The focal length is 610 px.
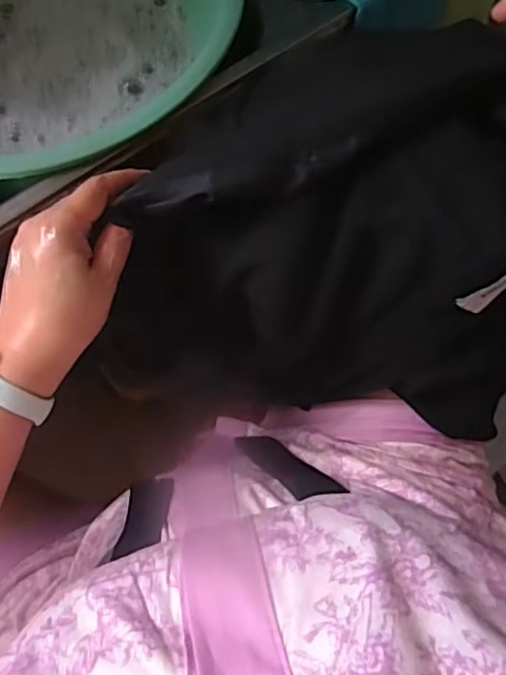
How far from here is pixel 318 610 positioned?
0.274 meters

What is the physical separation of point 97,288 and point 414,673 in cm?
25.8

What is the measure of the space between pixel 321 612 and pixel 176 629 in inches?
2.65

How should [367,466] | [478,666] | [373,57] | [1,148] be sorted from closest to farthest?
[478,666] → [373,57] → [367,466] → [1,148]

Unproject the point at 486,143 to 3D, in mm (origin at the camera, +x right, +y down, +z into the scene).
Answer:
(131, -111, 351)

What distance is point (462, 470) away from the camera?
1.727 feet

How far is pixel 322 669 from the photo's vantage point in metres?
0.257

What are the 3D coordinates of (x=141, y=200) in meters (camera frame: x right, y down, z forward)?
(-0.072, -0.088, 0.376)

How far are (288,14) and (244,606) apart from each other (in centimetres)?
49.7

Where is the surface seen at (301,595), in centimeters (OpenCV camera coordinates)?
(1.9, 11.0, 28.2)

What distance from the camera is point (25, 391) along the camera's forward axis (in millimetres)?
365

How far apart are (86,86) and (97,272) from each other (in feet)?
0.985

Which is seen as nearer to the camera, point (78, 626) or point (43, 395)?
point (78, 626)

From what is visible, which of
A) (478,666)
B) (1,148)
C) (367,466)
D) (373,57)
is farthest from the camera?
(1,148)

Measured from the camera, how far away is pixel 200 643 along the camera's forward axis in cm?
27.4

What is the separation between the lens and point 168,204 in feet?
1.228

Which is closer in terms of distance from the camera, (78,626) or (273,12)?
(78,626)

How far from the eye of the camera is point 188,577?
11.88 inches

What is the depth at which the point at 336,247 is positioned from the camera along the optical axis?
39.4 cm

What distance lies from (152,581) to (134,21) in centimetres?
55.0

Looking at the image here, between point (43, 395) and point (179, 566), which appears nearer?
point (179, 566)

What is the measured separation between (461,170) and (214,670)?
0.929ft

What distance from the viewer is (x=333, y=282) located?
16.07 inches
